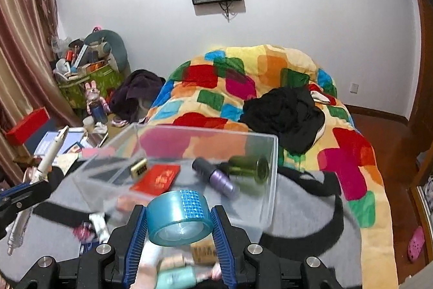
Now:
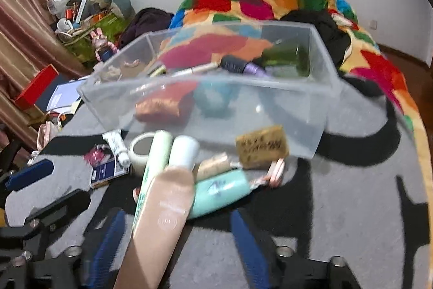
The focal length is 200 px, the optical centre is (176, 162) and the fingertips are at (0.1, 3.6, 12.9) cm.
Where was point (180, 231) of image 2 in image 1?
out of view
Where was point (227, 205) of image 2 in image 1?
out of view
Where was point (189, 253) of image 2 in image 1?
out of view
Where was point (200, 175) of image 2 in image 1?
[161, 268]
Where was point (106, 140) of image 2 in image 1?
[92, 221]
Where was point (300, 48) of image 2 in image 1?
[261, 160]
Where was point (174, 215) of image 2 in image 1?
out of view
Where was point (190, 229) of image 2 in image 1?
out of view
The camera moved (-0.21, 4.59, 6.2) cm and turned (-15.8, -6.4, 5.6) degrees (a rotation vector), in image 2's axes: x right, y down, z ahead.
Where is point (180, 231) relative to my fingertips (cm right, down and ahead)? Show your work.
Match in image 1: out of view, so can't triangulate
Estimated depth ≈ 13.0 cm
Right of the camera ≈ 0.3 cm
Down from the camera ≈ 4.7 cm
Offset = (right, down, depth) − fingertips = (0.3, 4.7, 13.0) − (0.1, 3.6, 12.9) = (0.2, 1.1, 0.1) cm
Between the fingers? maybe
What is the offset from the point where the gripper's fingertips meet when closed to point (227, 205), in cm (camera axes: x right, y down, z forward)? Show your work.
Match in image 1: out of view, so can't triangulate
Estimated depth ≈ 14.4 cm
Right of the camera ≈ 3.8 cm
Down from the camera ≈ 3.2 cm
Offset = (right, down, depth) − fingertips = (3.8, 3.2, 14.4) − (0.1, 3.6, 12.9) = (3.7, -0.4, 1.5) cm
Between the fingers? no
